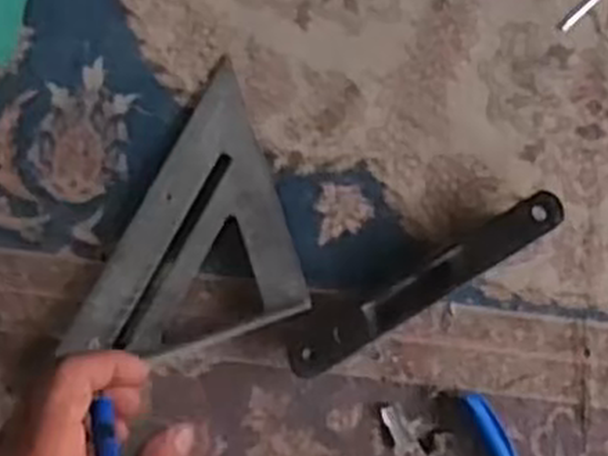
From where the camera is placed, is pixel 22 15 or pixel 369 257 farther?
pixel 22 15

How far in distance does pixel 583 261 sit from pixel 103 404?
0.998 feet

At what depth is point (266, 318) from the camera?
2.020 ft

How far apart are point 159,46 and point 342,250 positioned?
7.39 inches

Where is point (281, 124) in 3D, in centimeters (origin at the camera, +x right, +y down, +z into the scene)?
(-1.3, -6.8, 65.4)

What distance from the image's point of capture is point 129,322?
24.62 inches

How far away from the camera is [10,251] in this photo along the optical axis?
656 millimetres

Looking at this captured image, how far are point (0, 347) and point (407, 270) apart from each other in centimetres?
26.2

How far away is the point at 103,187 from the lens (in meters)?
0.659

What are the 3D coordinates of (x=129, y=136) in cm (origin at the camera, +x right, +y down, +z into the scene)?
(-11.3, -6.0, 66.6)

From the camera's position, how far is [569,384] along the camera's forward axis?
0.584 m

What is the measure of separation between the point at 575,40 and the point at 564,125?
6.1 cm

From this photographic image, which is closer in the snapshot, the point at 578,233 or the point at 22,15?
the point at 578,233

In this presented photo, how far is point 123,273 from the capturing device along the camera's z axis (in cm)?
63.5

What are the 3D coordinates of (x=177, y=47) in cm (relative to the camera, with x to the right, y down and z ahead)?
(-8.3, -12.0, 67.6)

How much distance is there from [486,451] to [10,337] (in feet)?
1.009

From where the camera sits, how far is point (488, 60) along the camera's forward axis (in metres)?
0.648

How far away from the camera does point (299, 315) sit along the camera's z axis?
61.2 centimetres

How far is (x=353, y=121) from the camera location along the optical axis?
64.7 centimetres

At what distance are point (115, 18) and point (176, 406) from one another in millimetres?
267
